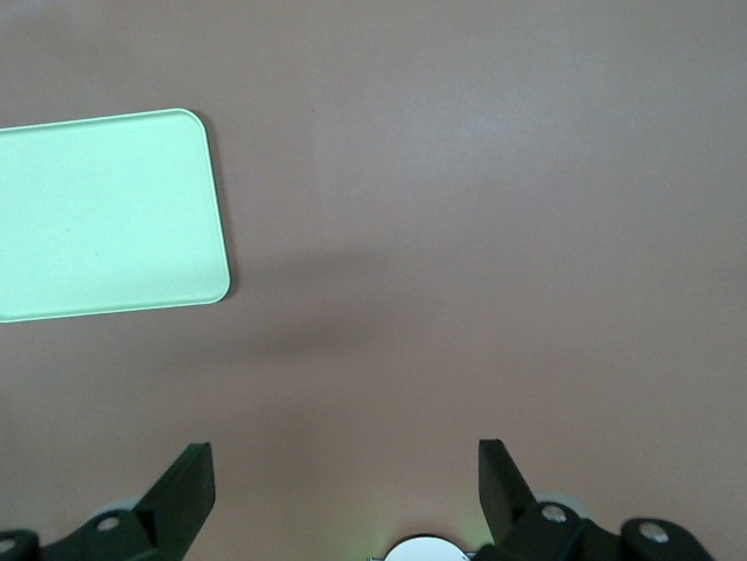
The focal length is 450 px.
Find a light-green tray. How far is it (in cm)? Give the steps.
Pixel: (110, 219)
Edge pixels: (98, 118), (116, 311)
Size in the image = √((116 - 98)² + (311 - 118)²) = 194 px
Physical size ≈ 26.9 cm
Distance from the camera = focal length · physical size / size in the image = 450 · 26.9 / 194 = 62.4 cm
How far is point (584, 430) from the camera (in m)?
0.67
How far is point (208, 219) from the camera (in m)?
0.63
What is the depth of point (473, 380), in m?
0.66
